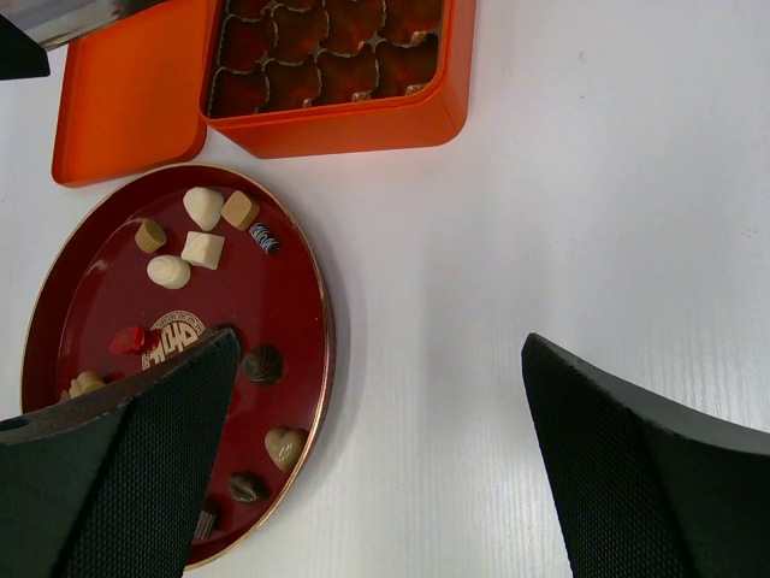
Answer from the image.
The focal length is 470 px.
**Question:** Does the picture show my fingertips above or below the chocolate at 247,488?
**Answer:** above

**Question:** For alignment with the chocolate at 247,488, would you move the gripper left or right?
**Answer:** left

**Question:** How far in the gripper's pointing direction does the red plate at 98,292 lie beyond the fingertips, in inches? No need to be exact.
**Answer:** 7 inches

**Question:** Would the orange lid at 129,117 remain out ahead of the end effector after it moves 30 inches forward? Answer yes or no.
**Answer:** no

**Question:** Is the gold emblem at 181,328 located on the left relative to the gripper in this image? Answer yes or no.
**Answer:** yes

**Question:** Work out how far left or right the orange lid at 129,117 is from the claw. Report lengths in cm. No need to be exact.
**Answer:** 25 centimetres to the left

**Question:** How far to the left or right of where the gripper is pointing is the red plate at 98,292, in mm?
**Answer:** 258 millimetres to the left

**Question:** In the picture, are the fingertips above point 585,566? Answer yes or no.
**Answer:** yes

